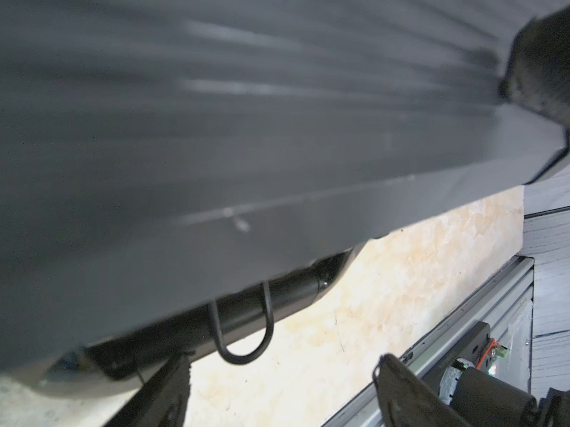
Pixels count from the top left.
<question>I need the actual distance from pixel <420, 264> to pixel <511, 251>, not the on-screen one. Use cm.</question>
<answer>27.1</answer>
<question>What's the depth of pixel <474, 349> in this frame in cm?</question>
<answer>27.6</answer>
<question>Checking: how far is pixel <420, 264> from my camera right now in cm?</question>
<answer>23.8</answer>
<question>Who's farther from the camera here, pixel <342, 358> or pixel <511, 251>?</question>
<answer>pixel <511, 251></answer>
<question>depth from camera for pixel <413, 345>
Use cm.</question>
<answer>24.3</answer>
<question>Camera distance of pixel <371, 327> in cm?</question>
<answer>20.0</answer>
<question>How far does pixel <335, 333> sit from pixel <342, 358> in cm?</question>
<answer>2.2</answer>
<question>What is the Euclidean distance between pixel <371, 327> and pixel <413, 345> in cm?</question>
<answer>7.9</answer>
